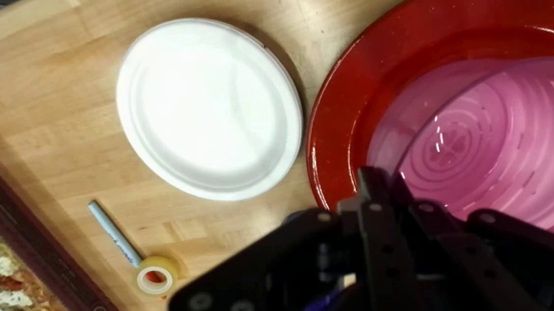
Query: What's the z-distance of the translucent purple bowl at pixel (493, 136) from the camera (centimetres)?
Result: 20.5
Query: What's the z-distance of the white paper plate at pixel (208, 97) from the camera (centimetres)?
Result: 29.0
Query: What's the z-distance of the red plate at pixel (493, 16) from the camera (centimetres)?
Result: 22.7
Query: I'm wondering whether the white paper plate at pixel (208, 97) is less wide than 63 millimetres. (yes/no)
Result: No.
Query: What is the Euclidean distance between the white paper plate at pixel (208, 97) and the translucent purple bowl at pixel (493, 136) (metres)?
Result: 0.209
